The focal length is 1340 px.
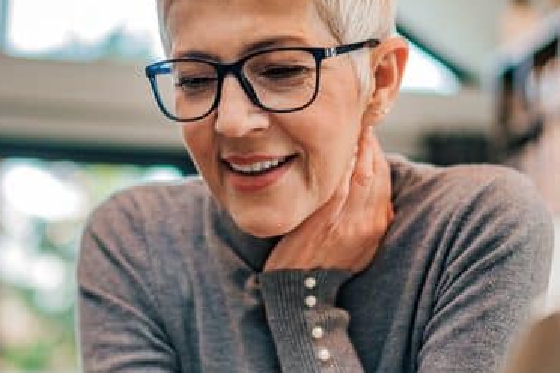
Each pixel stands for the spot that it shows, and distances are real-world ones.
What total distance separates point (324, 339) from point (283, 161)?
169 mm

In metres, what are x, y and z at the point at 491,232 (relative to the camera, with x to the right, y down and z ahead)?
(0.19, 0.04, 1.23)

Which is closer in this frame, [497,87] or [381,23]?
[381,23]

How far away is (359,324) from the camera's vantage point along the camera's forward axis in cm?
130

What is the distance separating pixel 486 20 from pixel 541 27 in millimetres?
571

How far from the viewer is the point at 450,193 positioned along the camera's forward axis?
4.28ft

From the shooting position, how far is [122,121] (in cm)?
545

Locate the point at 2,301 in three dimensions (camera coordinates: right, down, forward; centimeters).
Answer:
(-110, 45, 525)

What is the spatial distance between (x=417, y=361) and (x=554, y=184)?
4.07m

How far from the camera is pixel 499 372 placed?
1.17m

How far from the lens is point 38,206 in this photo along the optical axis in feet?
17.7

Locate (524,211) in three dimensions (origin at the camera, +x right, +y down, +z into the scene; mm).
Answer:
(227, 23, 1247)

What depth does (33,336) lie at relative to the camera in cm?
526

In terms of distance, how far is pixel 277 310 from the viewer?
4.08 ft

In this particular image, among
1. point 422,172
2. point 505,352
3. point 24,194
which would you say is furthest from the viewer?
point 24,194

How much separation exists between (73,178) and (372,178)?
13.9 feet

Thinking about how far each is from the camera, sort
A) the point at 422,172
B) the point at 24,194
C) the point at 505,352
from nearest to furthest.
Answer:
the point at 505,352, the point at 422,172, the point at 24,194

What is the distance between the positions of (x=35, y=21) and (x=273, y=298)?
176 inches

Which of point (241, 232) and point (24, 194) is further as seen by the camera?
point (24, 194)

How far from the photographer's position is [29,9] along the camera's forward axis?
555cm

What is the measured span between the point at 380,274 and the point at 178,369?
22cm

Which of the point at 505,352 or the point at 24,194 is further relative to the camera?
the point at 24,194

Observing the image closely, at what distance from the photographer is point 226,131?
1.20m
